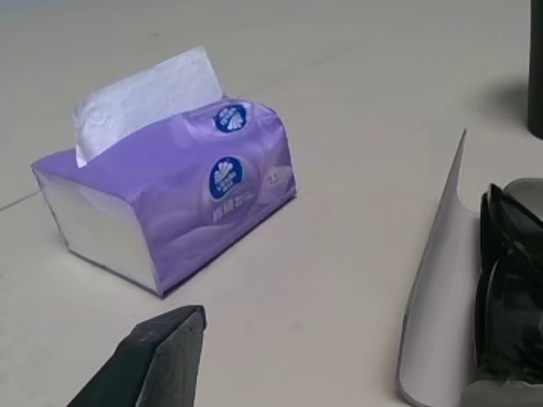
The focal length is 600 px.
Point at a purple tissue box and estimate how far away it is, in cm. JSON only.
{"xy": [156, 206], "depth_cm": 29.9}
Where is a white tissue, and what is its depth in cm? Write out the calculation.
Pixel: (180, 84)
Edges: (127, 78), (149, 123)
Size in pixels = √((149 − 127)² + (123 − 78)²) = 50 px
Actual size ≈ 2.6 cm
Distance from the camera = focal length × actual size ÷ size in pixels = 600 × 2.6 ÷ 50 = 31.2 cm
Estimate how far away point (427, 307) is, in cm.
28.9
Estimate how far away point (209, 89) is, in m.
0.36
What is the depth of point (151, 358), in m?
0.10
